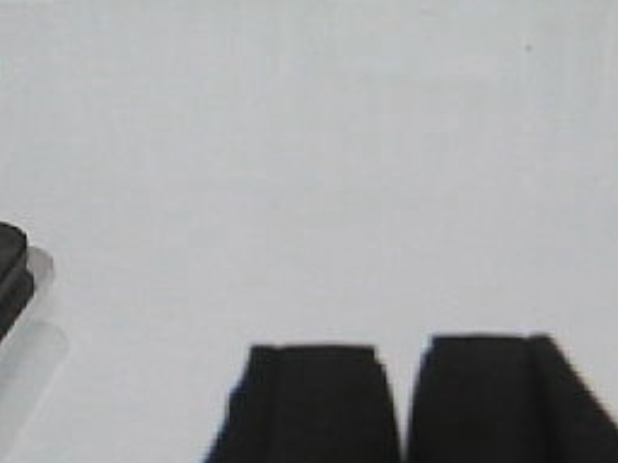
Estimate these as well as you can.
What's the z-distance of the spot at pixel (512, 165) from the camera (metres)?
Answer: 0.596 metres from the camera.
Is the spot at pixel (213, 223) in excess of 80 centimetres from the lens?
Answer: No.
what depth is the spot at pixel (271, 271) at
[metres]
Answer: Approximately 0.513 metres.
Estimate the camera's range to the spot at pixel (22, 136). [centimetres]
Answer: The camera is 64.1 centimetres from the spot at pixel (22, 136).
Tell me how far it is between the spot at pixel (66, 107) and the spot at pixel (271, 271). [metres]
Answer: They're about 0.218 metres apart.
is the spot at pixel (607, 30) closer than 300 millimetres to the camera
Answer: No.
